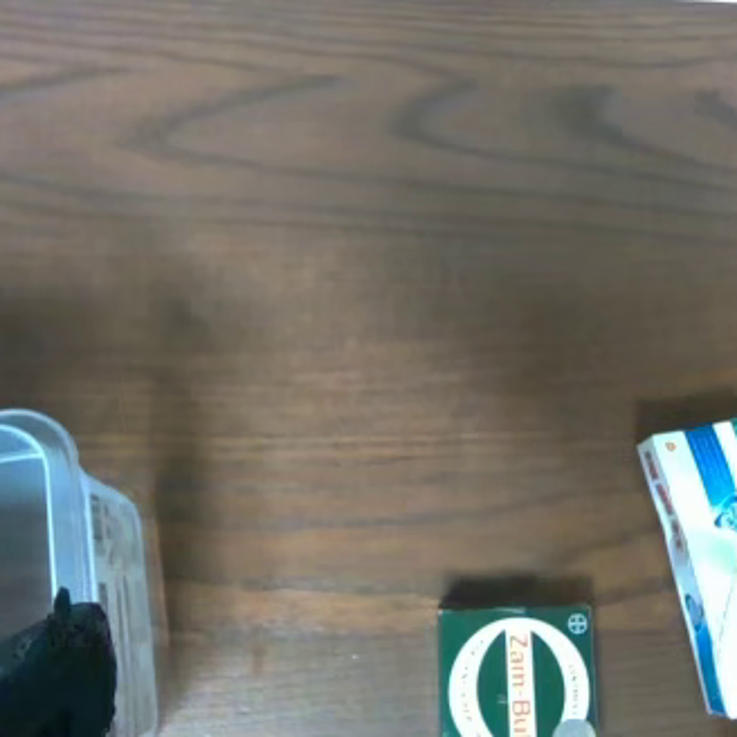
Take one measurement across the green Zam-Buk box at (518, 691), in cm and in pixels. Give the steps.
Physical size ≈ 6.2 cm
Edge pixels: (441, 694), (596, 689)
Apparent size = √((596 − 441)² + (694 − 689)²) = 155 px
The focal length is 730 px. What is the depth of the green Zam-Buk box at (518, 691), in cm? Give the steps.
Distance = focal length × physical size / apparent size = 730 × 6.2 / 155 = 29.2 cm
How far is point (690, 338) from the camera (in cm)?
36.4
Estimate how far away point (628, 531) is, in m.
0.334
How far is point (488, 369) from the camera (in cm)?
34.9
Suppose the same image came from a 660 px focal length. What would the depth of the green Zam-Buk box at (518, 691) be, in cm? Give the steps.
Distance = focal length × physical size / apparent size = 660 × 6.2 / 155 = 26.4 cm
